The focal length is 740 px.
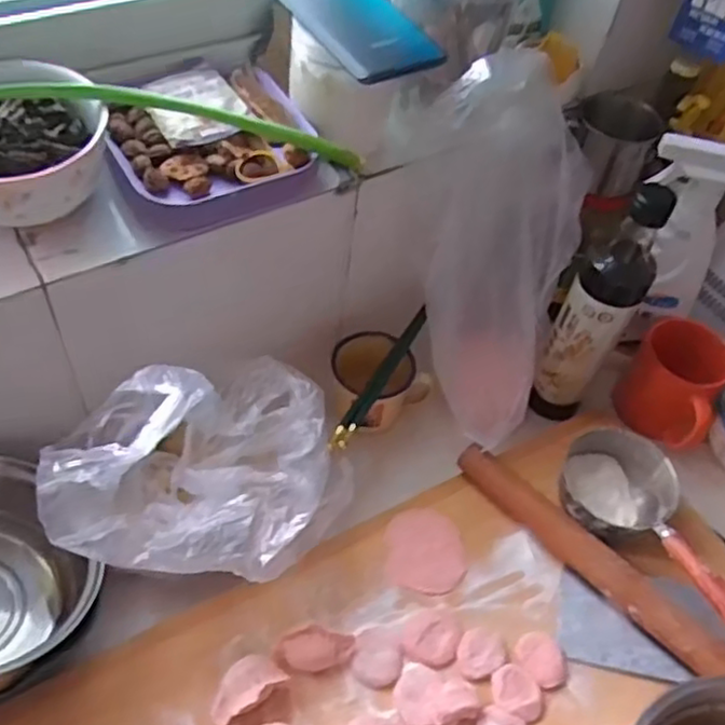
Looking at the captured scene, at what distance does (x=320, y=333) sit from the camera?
0.692 meters

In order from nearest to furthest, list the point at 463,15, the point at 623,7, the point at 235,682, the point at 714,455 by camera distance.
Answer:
the point at 235,682, the point at 463,15, the point at 623,7, the point at 714,455

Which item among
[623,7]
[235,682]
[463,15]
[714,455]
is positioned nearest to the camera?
[235,682]

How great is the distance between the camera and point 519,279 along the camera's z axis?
63.0cm

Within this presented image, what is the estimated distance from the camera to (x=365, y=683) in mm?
546

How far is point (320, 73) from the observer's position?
54.6cm

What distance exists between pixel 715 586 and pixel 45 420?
53.2 cm

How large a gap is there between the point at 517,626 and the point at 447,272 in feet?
0.964

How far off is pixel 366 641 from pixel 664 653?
0.768 ft

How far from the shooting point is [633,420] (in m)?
0.769

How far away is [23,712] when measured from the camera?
52.5 centimetres

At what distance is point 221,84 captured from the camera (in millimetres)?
573

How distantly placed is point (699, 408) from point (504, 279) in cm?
22.6

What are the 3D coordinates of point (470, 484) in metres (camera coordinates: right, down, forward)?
(0.096, 0.108, 0.657)

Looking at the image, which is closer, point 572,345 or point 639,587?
point 639,587

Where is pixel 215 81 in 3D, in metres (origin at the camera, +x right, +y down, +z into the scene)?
(-0.116, -0.222, 0.573)

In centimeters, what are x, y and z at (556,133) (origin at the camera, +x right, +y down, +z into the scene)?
(15.4, -18.3, 58.4)

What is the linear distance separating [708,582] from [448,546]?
0.199 meters

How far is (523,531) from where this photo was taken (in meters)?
0.633

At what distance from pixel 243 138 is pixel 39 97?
0.143 m

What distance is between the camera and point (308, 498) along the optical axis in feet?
1.582

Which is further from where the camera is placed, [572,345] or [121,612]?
[572,345]

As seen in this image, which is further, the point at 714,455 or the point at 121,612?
the point at 714,455
